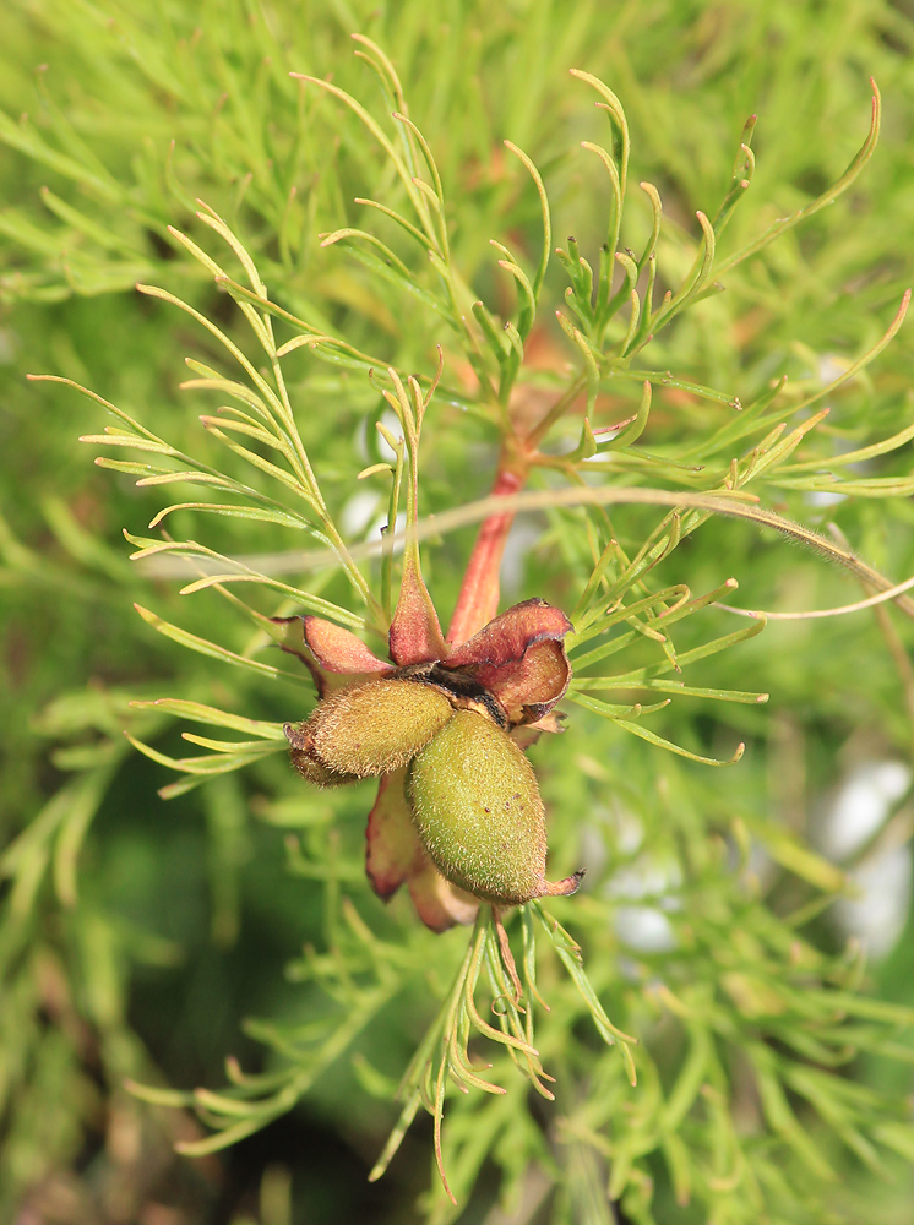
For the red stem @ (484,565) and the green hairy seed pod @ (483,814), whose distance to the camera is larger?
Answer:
red stem
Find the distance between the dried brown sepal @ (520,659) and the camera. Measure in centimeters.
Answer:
16.7
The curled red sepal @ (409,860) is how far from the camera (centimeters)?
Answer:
18.1
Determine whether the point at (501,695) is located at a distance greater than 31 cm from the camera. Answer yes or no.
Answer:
no
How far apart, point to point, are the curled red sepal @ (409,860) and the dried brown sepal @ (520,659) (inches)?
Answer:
1.2
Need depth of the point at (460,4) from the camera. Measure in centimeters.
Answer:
24.8
